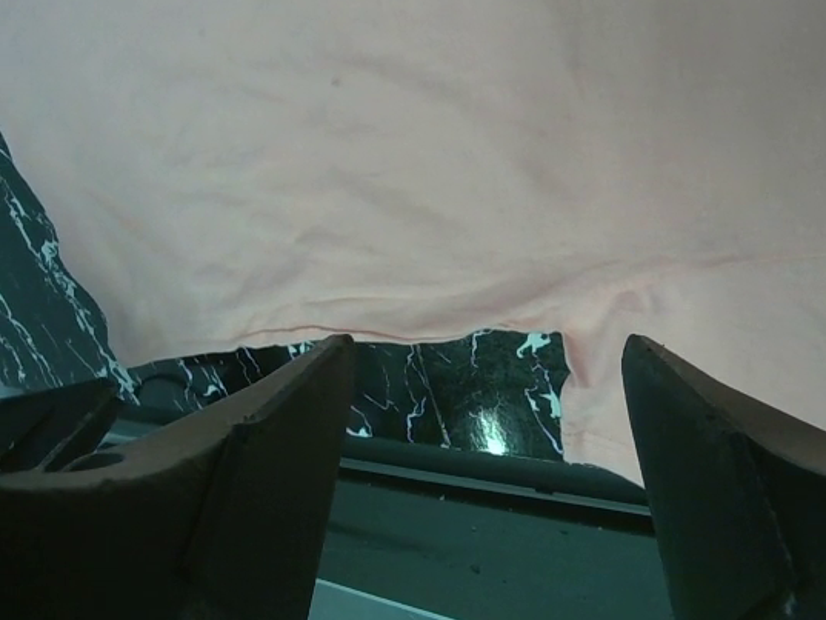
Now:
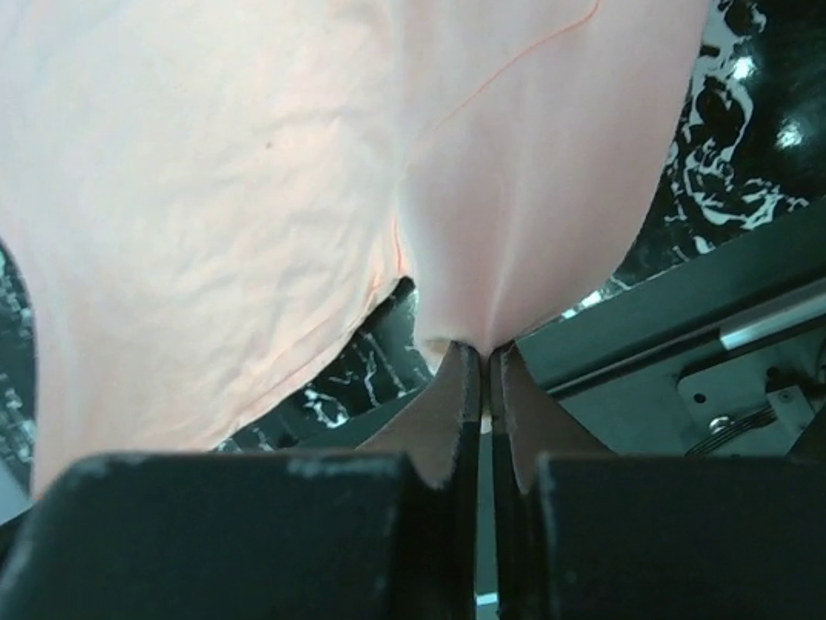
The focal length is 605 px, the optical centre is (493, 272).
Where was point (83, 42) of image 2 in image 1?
out of view
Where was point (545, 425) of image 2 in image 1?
on the gripper
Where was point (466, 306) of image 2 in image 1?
moved
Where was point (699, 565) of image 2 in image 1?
on the gripper
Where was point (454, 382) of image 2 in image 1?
on the gripper
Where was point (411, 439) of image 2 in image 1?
on the gripper
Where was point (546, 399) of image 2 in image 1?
on the gripper
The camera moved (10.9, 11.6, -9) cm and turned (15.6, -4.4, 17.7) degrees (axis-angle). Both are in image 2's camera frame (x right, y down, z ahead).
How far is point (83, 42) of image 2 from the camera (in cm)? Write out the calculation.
Match in image 1: out of view, so can't triangulate
Estimated depth ≈ 42.3 cm
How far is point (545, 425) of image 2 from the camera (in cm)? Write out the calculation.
Match in image 1: it moves with the camera, so can't triangulate
Estimated depth ≈ 9.0 cm
